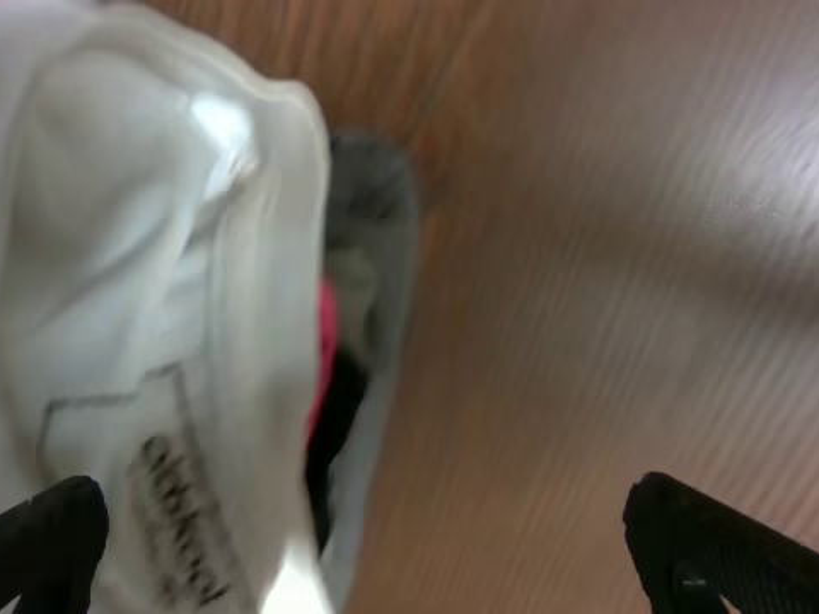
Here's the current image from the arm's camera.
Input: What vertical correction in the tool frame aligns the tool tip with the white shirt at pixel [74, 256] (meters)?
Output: up by 0.024
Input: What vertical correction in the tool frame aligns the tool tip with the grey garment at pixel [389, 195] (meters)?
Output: up by 0.023
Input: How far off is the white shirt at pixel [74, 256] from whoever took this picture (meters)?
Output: 0.133
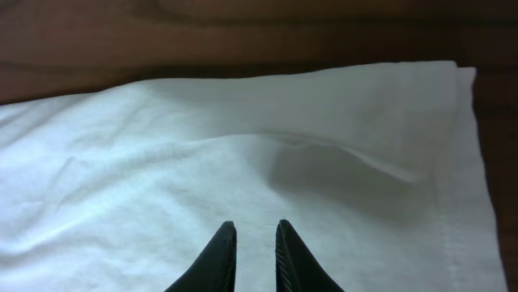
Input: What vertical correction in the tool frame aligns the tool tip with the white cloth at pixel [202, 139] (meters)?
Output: up by 0.019
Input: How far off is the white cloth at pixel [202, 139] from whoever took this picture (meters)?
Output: 0.131
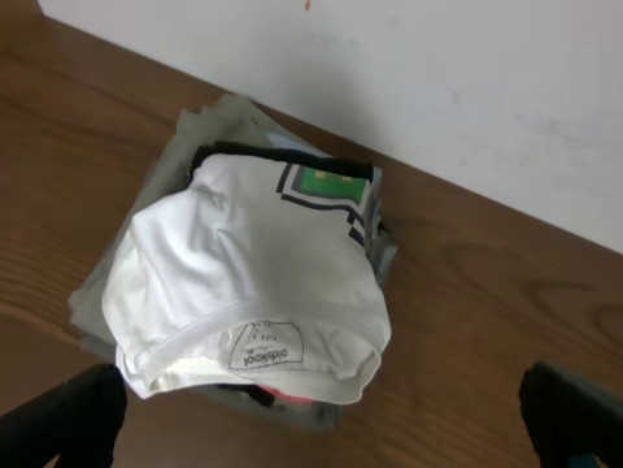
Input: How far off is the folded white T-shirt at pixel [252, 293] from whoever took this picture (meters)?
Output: 0.335
